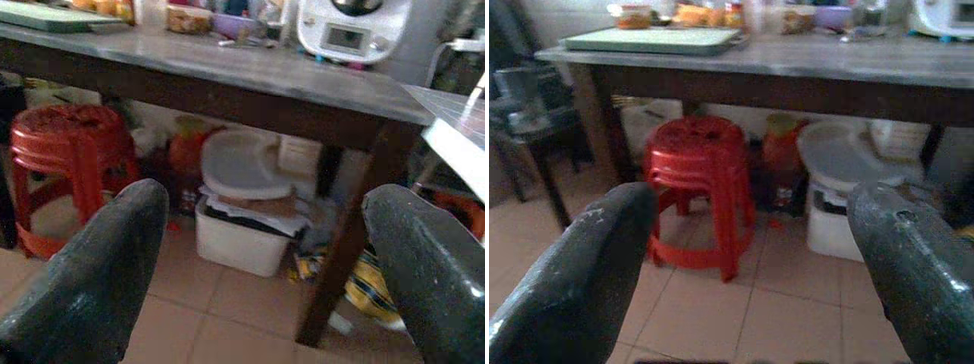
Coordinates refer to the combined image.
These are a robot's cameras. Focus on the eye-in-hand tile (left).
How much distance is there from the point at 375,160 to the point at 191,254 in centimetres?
71.4

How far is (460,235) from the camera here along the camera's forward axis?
0.221ft

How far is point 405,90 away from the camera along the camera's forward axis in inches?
25.09

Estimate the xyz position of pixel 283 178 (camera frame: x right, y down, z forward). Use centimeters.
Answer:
(13.2, -0.2, 102.5)

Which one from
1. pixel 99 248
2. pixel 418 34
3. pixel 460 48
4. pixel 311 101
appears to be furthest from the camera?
pixel 418 34

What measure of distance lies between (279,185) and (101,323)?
93.8 centimetres

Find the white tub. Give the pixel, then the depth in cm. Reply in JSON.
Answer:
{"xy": [242, 228], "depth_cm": 91.2}

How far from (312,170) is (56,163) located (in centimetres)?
76.8

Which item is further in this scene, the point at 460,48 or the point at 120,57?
the point at 460,48

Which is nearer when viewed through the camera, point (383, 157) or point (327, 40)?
point (383, 157)

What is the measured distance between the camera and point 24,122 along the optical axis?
78.0 centimetres

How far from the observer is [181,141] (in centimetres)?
112.9

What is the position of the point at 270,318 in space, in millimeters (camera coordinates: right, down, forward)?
(80, 410, 892)

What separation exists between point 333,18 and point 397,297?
34.50 inches

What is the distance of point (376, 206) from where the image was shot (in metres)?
0.090

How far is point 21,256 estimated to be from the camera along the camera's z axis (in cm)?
94.0

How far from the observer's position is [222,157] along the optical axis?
1094mm

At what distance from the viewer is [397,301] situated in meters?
0.081
